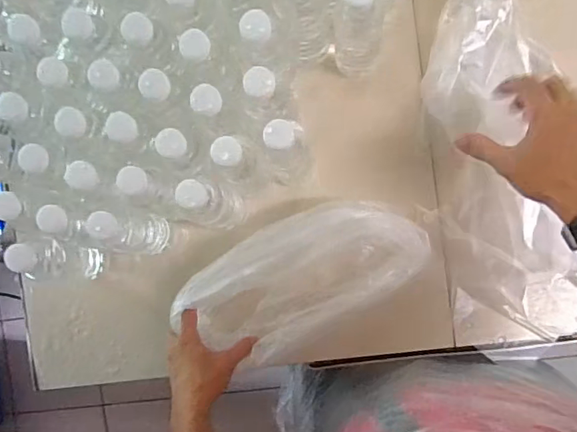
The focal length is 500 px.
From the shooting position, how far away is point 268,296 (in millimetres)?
618

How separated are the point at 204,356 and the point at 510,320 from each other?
39.2cm

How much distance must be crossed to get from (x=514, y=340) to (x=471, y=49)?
14.28 inches

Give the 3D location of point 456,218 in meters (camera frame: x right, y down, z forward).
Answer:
(0.221, 0.007, 0.658)

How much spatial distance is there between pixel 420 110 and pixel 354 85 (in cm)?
9.1

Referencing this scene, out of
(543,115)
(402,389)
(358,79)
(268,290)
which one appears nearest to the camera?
(543,115)

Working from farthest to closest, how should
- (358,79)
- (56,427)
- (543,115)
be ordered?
1. (56,427)
2. (358,79)
3. (543,115)

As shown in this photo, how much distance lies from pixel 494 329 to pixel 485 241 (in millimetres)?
115

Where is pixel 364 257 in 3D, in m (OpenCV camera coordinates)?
(0.092, 0.052, 0.596)

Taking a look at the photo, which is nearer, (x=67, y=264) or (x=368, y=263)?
(x=368, y=263)

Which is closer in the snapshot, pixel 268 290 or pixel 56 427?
pixel 268 290

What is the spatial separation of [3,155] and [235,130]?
0.274 metres

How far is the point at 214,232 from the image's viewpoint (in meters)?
0.701

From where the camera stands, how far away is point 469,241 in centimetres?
64.9

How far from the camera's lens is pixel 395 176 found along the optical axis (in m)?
0.684

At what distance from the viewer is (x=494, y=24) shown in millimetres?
623

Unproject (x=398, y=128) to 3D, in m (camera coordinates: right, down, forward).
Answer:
(0.147, -0.111, 0.679)

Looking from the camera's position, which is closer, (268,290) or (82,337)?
(268,290)

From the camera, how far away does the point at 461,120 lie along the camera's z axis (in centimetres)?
64.3

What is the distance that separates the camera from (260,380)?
1325 millimetres

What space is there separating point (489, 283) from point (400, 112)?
0.251 meters

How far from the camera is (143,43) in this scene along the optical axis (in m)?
0.578

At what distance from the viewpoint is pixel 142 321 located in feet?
2.346
